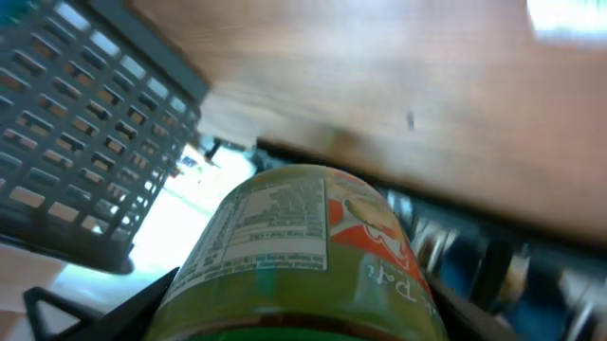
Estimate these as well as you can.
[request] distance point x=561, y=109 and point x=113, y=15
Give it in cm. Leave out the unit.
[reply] 42.3
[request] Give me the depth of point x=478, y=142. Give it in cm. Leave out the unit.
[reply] 23.0
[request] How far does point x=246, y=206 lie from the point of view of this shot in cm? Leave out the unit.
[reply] 8.5
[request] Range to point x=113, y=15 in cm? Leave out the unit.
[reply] 34.6
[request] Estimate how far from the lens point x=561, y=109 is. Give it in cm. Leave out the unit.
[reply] 16.7
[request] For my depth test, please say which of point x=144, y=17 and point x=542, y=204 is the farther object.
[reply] point x=144, y=17
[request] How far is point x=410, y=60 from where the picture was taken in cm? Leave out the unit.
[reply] 19.6
